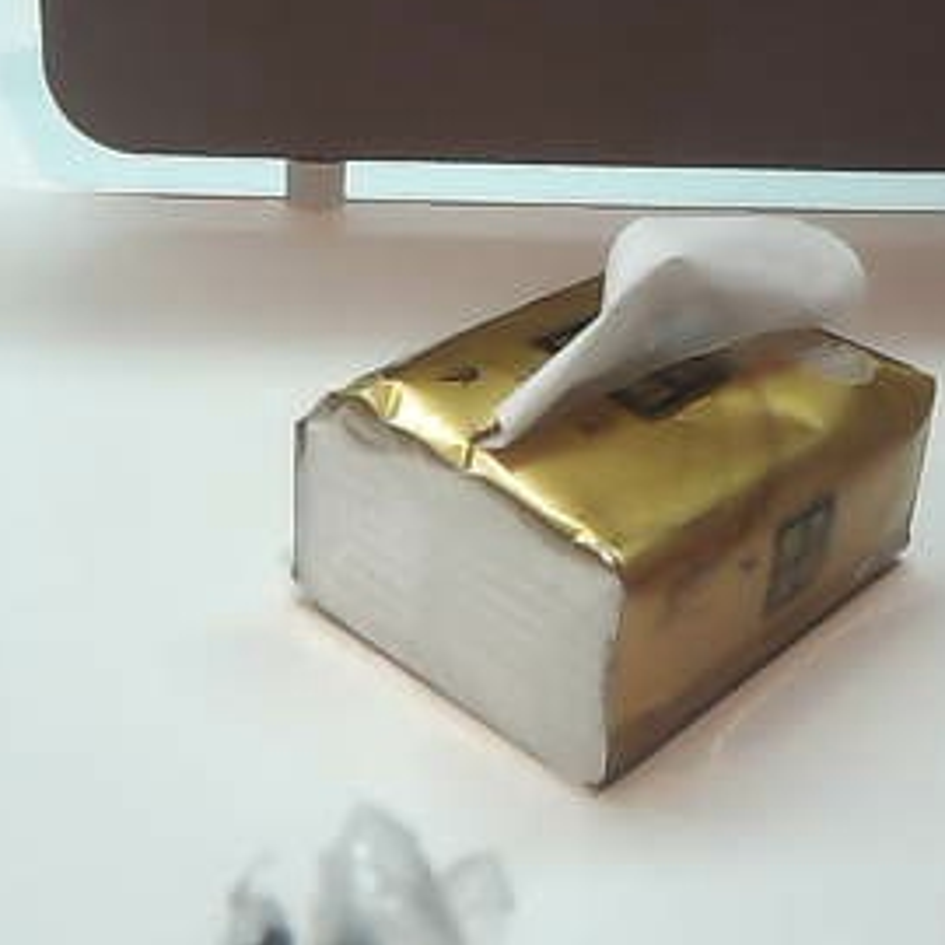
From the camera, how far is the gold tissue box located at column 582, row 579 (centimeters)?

32.7 centimeters.

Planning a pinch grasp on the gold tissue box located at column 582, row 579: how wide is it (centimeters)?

13.2 centimeters.

